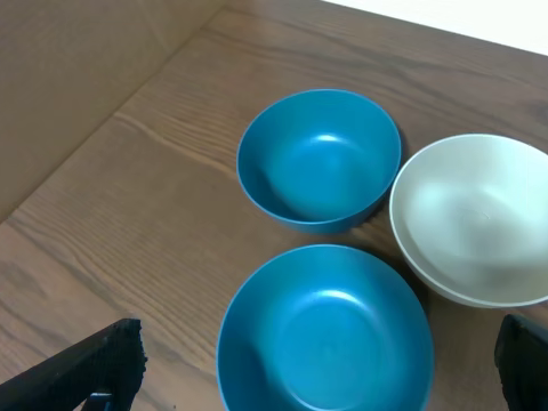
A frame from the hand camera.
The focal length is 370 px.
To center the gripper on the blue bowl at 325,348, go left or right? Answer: The answer is right.
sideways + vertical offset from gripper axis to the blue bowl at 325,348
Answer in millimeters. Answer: The gripper should go 13 mm right and 194 mm down.
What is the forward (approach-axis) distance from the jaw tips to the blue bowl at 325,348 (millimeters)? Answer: Roughly 176 mm ahead of the tips.
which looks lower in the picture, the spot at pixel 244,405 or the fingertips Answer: The spot at pixel 244,405 is lower in the picture.
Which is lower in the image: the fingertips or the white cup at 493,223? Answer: The fingertips are lower in the image.
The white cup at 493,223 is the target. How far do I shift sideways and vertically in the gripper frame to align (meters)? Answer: To center the white cup at 493,223 on the tool axis, the gripper moves 0.188 m right and 0.112 m down.
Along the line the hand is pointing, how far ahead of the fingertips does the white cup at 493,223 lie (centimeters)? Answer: 26.6 cm.
